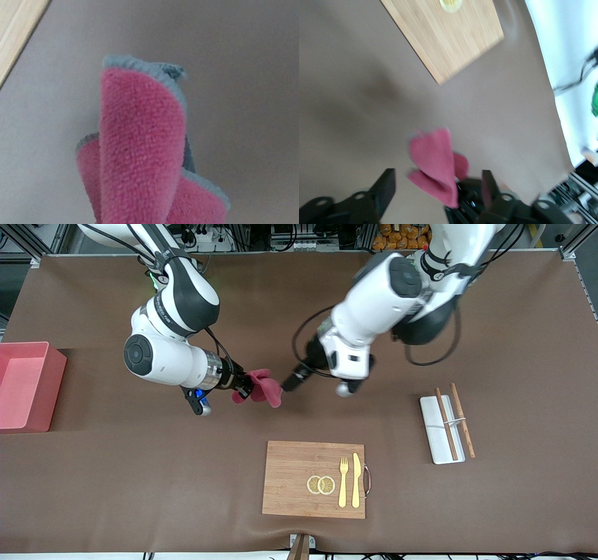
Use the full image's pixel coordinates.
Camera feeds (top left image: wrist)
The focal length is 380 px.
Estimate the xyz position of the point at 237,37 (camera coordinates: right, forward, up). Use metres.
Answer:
(0.084, 0.366, 0.071)

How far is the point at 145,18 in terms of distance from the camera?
1.193 feet

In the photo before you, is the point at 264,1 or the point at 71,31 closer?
the point at 264,1

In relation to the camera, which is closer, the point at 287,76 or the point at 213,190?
the point at 213,190

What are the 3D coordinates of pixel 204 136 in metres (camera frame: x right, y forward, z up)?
(0.062, 0.424, -0.028)

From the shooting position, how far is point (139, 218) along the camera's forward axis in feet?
0.411

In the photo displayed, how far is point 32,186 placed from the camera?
1.567ft

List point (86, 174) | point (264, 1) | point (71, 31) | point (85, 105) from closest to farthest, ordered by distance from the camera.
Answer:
point (86, 174)
point (264, 1)
point (71, 31)
point (85, 105)

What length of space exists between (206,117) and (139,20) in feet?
0.410

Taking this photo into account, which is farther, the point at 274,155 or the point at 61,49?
the point at 274,155

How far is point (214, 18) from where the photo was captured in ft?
1.174

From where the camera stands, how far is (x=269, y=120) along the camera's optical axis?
1.333 ft

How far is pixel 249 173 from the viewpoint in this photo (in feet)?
1.458

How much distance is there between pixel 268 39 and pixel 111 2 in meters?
0.153

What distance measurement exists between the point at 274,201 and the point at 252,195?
3.1cm

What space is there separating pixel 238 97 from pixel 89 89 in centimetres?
15.6

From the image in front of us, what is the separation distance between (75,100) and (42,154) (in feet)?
0.281

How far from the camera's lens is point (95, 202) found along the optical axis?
172mm

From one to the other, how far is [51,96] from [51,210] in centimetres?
16.9

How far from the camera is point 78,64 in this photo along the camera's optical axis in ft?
1.285

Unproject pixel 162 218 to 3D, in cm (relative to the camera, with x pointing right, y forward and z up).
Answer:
(0.5, 13.2, -3.7)

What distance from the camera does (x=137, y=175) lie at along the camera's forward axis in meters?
0.131

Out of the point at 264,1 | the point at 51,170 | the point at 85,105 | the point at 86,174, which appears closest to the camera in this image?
the point at 86,174
